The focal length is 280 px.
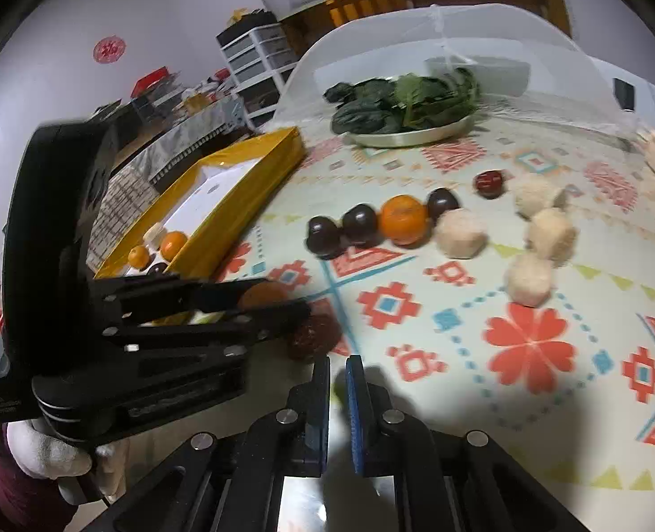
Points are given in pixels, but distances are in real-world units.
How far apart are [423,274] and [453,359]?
58mm

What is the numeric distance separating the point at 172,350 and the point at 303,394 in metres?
0.050

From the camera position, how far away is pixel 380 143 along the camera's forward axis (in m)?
0.294

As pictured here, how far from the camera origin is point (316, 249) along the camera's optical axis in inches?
7.52

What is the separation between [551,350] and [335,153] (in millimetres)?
319

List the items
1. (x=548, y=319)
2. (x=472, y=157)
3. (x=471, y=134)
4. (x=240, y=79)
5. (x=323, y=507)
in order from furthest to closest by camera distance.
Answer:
(x=240, y=79)
(x=471, y=134)
(x=472, y=157)
(x=548, y=319)
(x=323, y=507)

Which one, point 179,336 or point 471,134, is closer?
point 179,336

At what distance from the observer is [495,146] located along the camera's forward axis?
9.50 inches

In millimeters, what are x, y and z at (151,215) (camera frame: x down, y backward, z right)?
(-89, -375, -284)

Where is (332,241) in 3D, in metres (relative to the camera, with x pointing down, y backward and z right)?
(-0.017, -0.187, 0.004)

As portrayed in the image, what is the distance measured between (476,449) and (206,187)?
1.620 ft

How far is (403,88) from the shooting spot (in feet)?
0.887

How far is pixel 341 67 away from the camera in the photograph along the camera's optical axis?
46.0cm

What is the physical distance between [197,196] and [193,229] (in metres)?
0.124

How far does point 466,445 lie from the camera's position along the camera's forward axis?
0.058 meters

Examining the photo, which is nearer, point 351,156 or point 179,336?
point 179,336

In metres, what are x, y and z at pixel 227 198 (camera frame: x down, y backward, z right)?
(-0.065, -0.243, -0.094)

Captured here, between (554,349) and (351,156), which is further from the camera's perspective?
(351,156)

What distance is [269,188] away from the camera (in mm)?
296

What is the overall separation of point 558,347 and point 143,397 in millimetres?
176

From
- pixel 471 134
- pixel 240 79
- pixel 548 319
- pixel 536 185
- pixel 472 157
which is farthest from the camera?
pixel 240 79

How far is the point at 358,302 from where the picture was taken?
0.531ft

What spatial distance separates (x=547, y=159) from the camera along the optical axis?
201 millimetres
